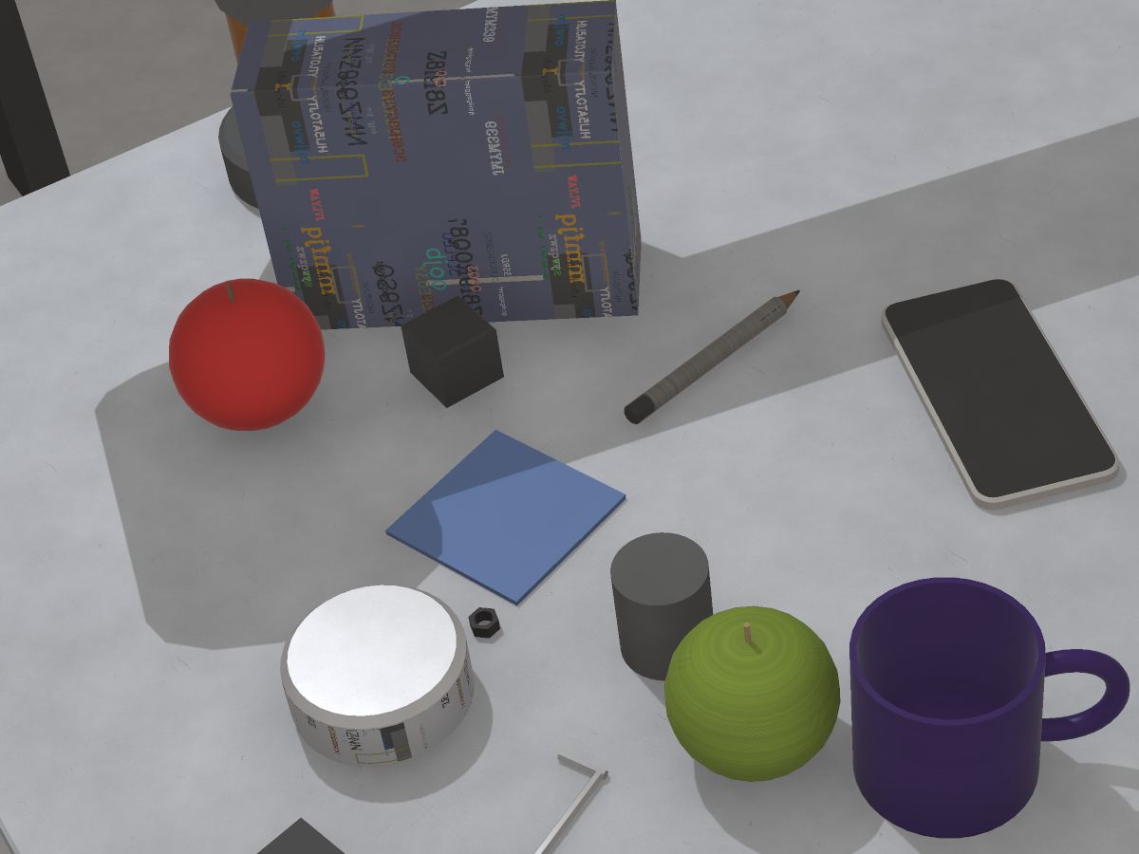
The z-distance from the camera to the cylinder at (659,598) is 1033 mm.
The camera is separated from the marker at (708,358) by 1205 mm.
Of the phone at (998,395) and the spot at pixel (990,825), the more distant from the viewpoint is the phone at (998,395).
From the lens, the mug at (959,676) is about 1031 mm away.
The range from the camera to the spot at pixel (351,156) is 1183 mm.
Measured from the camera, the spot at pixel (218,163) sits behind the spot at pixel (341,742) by 352 mm.
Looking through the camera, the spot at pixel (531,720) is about 1058 mm away.
